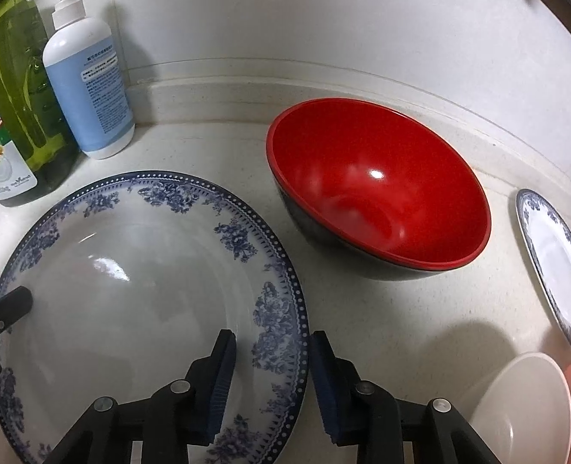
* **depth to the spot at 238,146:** 21.3 cm
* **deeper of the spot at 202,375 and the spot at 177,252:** The spot at 177,252
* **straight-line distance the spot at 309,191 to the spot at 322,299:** 6.4 cm
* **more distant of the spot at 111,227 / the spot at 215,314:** The spot at 111,227
